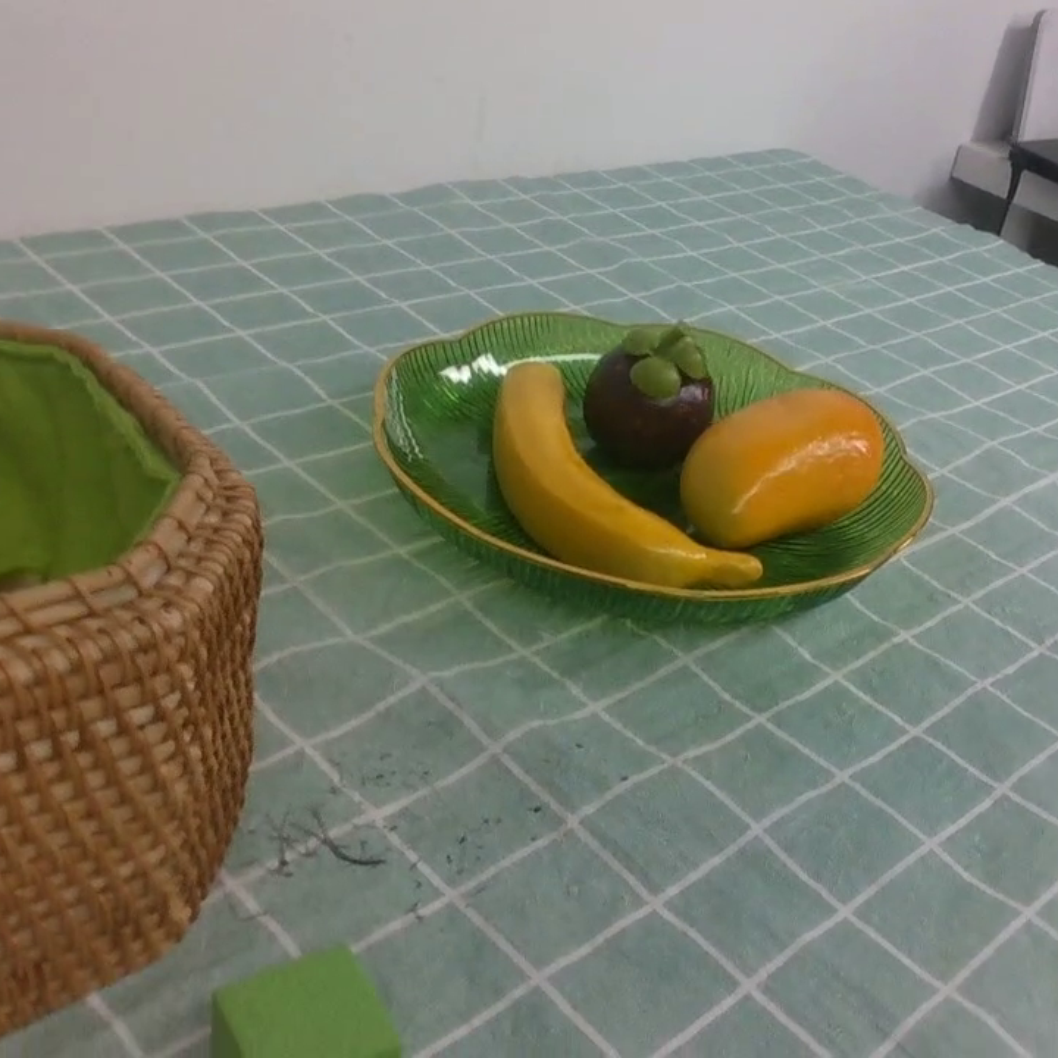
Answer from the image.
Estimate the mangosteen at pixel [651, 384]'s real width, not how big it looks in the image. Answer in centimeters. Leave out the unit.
6.2
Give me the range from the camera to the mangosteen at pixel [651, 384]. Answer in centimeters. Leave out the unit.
61.9
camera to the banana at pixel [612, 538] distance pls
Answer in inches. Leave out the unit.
21.4
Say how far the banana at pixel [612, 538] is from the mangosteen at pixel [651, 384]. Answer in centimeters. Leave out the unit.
10.6
